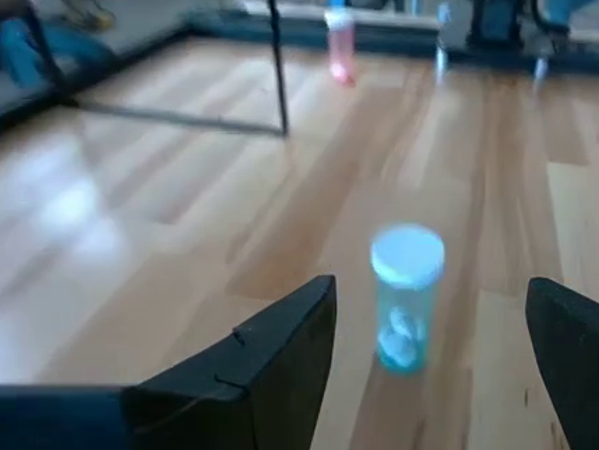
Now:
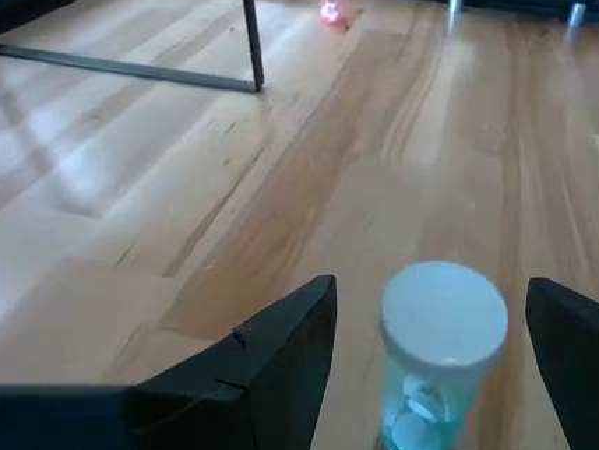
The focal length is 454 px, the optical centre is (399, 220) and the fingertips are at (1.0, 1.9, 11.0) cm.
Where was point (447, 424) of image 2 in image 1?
[419, 340]
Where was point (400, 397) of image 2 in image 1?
[387, 326]
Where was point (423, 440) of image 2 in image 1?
[403, 349]
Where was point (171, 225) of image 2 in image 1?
[224, 231]
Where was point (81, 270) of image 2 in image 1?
[164, 260]
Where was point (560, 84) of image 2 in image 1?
[523, 124]
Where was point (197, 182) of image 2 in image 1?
[241, 202]
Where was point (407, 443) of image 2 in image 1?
[392, 349]
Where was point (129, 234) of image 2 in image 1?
[194, 236]
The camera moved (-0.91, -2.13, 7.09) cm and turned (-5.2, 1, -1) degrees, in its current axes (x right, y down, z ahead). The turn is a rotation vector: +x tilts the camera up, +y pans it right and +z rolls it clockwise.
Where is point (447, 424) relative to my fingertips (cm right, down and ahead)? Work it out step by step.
Match in image 1: (419, 340)
Lens distortion: small
With the camera's turn undone = (419, 340) rotated by (5.2, -1, 1) degrees = (409, 297)
Disparity in y = 297 − 424 = -127 px
Pixels from centre = 297 − 220 = 77 px
Depth = (focal length × move down − pixels from centre × move ahead) / disparity = (454 × (-2.13) − 77 × 7.09) / (-127) = (-967.02 − 545.93) / (-127) = -1512.95 / (-127) = 11.9 cm
Right of the camera = (x − centre x) × depth / focal length = (447 − 399) × 11.9 / 454 = 1.3 cm
Down from the camera = (y − centre y) × depth / focal length = (424 − 220) × 11.9 / 454 = 5.3 cm
From the fingertips = (right, down, depth) − fingertips = (1.3, 5.3, 11.9) − (1.0, 1.9, 11.0) = (0.3, 3.4, 0.9) cm
Between the fingers? no
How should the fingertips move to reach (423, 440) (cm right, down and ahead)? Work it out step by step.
Match in image 1: (403, 349)
Lens distortion: small
With the camera's turn undone = (403, 349) rotated by (5.2, -1, 1) degrees = (393, 305)
Disparity in y = 305 − 440 = -135 px
Pixels from centre = 305 − 220 = 85 px
Depth = (focal length × move down − pixels from centre × move ahead) / disparity = (454 × (-2.13) − 85 × 7.09) / (-135) = (-967.02 − 602.65) / (-135) = -1569.67 / (-135) = 11.6 cm
Right of the camera = (x − centre x) × depth / focal length = (423 − 399) × 11.6 / 454 = 0.6 cm
Down from the camera = (y − centre y) × depth / focal length = (440 − 220) × 11.6 / 454 = 5.6 cm
From the fingertips = (right, down, depth) − fingertips = (0.6, 5.6, 11.6) − (1.0, 1.9, 11.0) = (-0.4, 3.7, 0.6) cm
Between the fingers? no
